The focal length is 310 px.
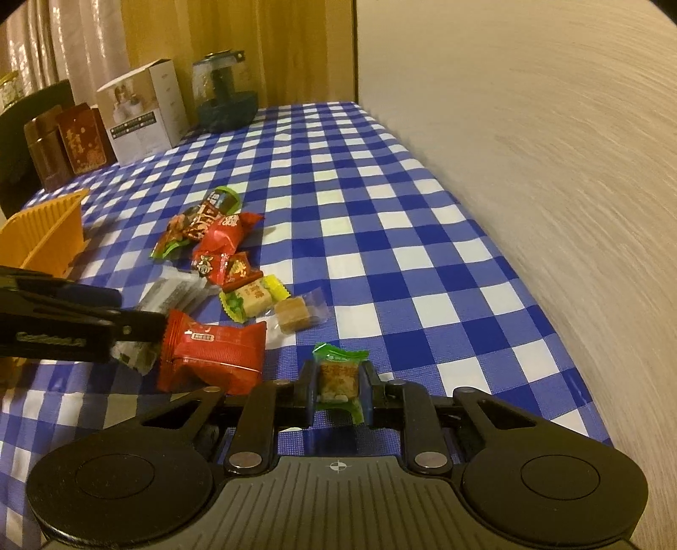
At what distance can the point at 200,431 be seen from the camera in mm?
65

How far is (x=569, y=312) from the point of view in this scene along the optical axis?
0.584ft

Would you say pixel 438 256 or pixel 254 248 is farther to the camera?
pixel 254 248

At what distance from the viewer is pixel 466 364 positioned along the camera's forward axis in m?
0.182

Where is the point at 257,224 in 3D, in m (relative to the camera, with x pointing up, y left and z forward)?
(0.068, 0.079, 0.302)

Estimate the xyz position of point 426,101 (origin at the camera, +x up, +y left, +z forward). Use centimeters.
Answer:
(24.0, -11.2, 33.2)

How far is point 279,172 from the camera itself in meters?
0.382

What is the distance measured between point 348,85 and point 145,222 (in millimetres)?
552

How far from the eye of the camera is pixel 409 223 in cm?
28.8

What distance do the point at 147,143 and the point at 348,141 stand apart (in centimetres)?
40.3

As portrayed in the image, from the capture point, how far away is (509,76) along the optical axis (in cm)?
17.9

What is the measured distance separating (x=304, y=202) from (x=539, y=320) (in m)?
0.251

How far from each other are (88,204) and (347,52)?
2.014 feet

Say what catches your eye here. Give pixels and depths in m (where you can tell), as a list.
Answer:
- clear-wrapped brown candy (293, 314)
- yellow-and-green candy (251, 298): 0.217 m
- green-wrapped candy (338, 378): 0.130 m
- orange tray (46, 230)
- beige wall (529, 148): 0.187 m
- dark green glass jar (224, 93)

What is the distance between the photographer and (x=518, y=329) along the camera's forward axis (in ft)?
0.642

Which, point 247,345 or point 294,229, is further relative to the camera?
point 294,229

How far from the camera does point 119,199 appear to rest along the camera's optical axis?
394mm

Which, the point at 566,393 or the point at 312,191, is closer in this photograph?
the point at 566,393
